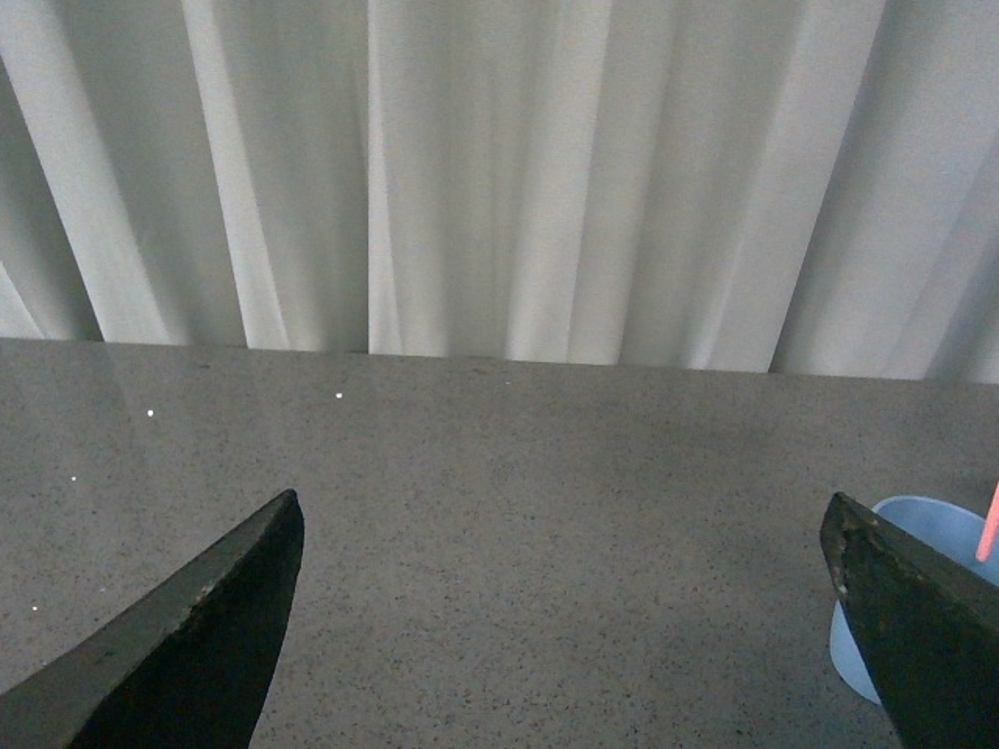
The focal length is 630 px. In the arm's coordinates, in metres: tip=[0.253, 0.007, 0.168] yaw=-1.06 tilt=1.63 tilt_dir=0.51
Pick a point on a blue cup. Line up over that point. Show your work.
Blue cup: at (945, 526)
Where the gripper would land: below the picture
Offset right in the picture: about 0.247 m
Offset up in the picture: about 0.192 m
Picture right, in the arm's axes = (cos(yaw), sin(yaw)) = (cos(-1.06), sin(-1.06)) = (0.489, -0.872)
Picture up, in the arm's axes = (-sin(yaw), cos(yaw)) = (0.872, 0.489)
Move = offset right * picture right + offset up * picture up = 0.247 * (0.489, -0.872) + 0.192 * (0.872, 0.489) = (0.288, -0.121) m
New position = tip + move = (0.253, 0.007) + (0.288, -0.121) = (0.541, -0.114) m
Distance to move = sqrt(0.288^2 + (-0.121)^2) = 0.312 m
Lined up before moving (within 0.02 m)? 0.312 >= 0.02, so no
